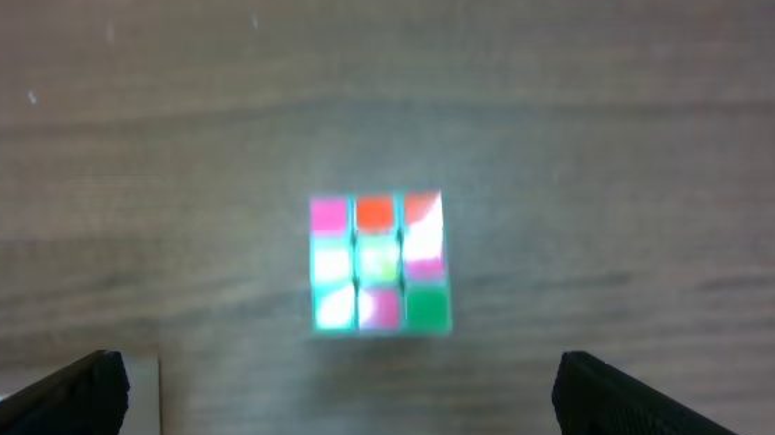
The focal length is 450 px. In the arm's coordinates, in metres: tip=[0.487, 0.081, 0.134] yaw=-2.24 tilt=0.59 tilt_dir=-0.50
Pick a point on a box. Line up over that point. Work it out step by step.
Box: pixel (144, 416)
Where the gripper would land: (357, 332)
Offset right in the image ≈ -0.116 m
Offset up in the image ≈ -0.052 m
Image right, in the arm's axes = (cos(yaw), sin(yaw)) = (cos(-2.24), sin(-2.24)) = (-0.620, -0.784)
Image up, in the arm's axes = (-sin(yaw), cos(yaw)) = (0.784, -0.620)
Move = offset right × image right + offset up × image up = -0.116 × (-0.620, -0.784) + (-0.052) × (0.784, -0.620) = (0.031, 0.123) m
Goal = tip + move = (0.487, 0.081) + (0.031, 0.123) = (0.518, 0.204) m
Length of the move = √(0.031² + 0.123²) = 0.127 m
Already lined up (within 0.02 m)? 0.127 ≥ 0.02, so no
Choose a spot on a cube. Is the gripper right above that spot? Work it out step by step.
Cube: pixel (379, 265)
Where the gripper would land: (357, 332)
Offset right in the image ≈ 0.009 m
Offset up in the image ≈ 0.026 m
Image right, in the arm's axes = (cos(yaw), sin(yaw)) = (cos(-2.24), sin(-2.24)) = (-0.620, -0.784)
Image up, in the arm's axes = (-sin(yaw), cos(yaw)) = (0.784, -0.620)
Move = offset right × image right + offset up × image up = 0.009 × (-0.620, -0.784) + 0.026 × (0.784, -0.620) = (0.015, -0.023) m
Goal = tip + move = (0.487, 0.081) + (0.015, -0.023) = (0.502, 0.058) m
Length of the move = √(0.015² + (-0.023)²) = 0.027 m
Lined up (within 0.02 m)? 0.027 ≥ 0.02, so no
